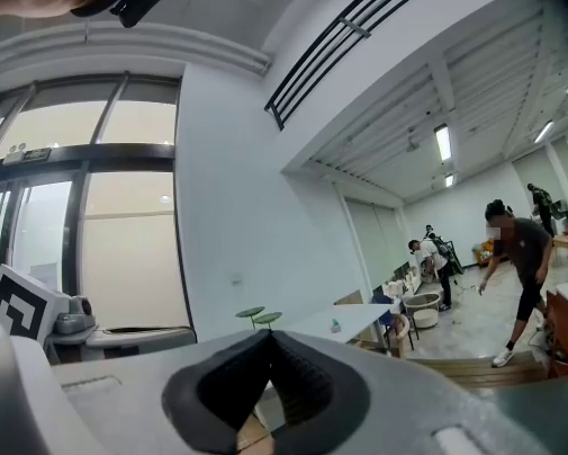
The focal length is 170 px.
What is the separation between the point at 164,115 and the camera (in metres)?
1.653

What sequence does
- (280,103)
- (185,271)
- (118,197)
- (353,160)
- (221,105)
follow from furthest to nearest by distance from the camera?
1. (353,160)
2. (280,103)
3. (221,105)
4. (118,197)
5. (185,271)

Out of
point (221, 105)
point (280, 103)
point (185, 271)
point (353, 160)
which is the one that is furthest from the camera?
point (353, 160)

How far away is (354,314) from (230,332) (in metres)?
0.931

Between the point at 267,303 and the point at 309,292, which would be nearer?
the point at 267,303

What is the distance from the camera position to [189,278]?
1026mm

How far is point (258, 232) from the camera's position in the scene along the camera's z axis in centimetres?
155.0

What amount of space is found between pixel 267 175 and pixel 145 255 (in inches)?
58.47

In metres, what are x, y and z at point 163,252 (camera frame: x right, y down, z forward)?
(-1.026, 0.197, 1.234)

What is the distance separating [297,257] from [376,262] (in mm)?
2505

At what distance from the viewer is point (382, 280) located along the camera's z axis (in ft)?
10.965

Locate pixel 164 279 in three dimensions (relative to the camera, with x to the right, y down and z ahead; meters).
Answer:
(-0.977, 0.414, 1.153)

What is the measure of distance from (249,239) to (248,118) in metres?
1.786

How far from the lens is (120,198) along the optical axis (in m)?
1.178

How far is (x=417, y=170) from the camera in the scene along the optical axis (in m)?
3.446

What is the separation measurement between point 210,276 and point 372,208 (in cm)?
444.2

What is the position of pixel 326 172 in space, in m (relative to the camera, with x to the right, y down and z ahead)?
(0.664, -0.848, 2.599)

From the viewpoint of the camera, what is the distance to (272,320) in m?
0.893

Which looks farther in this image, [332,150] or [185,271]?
[332,150]

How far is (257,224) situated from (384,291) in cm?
317.8

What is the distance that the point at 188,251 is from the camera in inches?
43.11

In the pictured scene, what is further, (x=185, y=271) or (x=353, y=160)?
(x=353, y=160)

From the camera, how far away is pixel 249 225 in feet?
4.990
